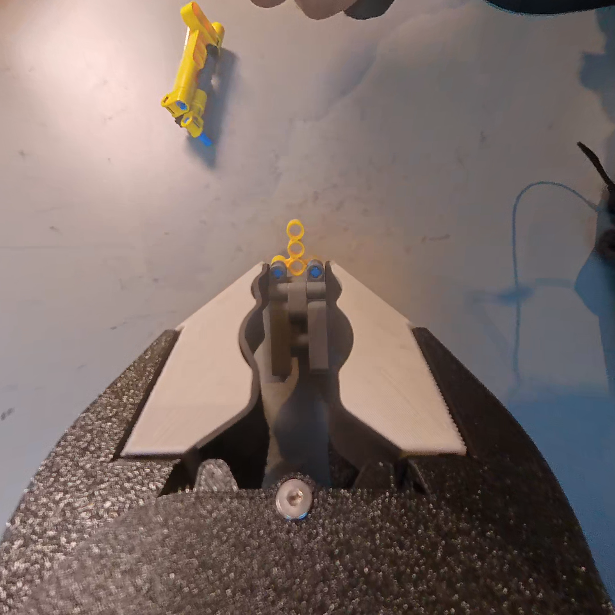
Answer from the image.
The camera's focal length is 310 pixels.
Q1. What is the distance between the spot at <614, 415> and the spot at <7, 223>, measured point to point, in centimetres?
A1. About 30.8 cm, straight-line.

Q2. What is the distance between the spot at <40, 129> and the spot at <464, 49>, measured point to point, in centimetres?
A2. About 24.9 cm, straight-line.

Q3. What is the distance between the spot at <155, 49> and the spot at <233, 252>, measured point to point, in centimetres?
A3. About 13.3 cm, straight-line.

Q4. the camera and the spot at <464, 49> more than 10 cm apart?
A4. Yes.

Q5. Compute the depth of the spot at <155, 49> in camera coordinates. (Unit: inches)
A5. Somewhere near 7.0 in.

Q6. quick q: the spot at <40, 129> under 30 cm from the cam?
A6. Yes.

